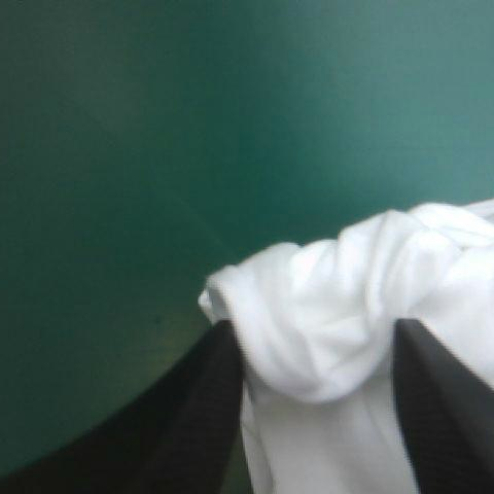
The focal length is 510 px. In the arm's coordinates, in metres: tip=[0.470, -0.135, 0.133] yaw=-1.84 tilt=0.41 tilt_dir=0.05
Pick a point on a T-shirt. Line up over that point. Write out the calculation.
T-shirt: pixel (331, 319)
Going straight down, the gripper lands at: (325, 351)
Error right in the picture ≈ 0.002 m
Error up in the picture ≈ 0.007 m
Picture right, in the arm's axes = (cos(yaw), sin(yaw)) = (cos(-1.84), sin(-1.84)) = (-0.266, -0.964)
Picture up, in the arm's axes = (-sin(yaw), cos(yaw)) = (0.964, -0.266)
Move = error right × picture right + error up × picture up = 0.002 × (-0.266, -0.964) + 0.007 × (0.964, -0.266) = (0.006, -0.004) m
Target = tip + move = (0.470, -0.135) + (0.006, -0.004) = (0.476, -0.139) m
Length of the move = √(0.006² + (-0.004)²) = 0.007 m
Lined up to begin with (within 0.02 m)? 0.007 < 0.02, so yes
